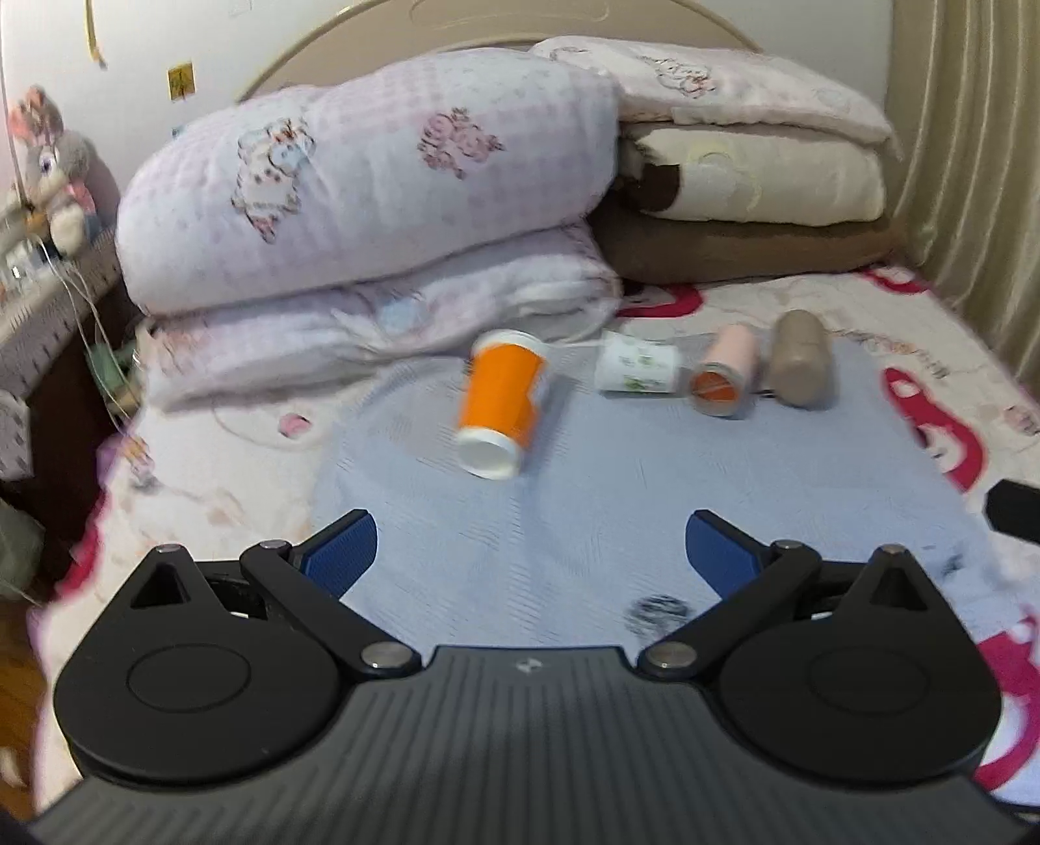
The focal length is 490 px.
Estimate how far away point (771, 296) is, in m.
0.696
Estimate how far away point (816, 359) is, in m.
0.451
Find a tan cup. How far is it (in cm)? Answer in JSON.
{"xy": [801, 366], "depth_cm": 45.8}
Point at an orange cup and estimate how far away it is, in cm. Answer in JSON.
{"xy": [501, 402], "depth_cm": 44.6}
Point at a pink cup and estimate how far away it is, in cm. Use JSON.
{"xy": [725, 370], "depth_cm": 46.3}
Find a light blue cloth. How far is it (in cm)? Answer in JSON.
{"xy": [585, 520], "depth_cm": 41.2}
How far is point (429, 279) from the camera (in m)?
0.556
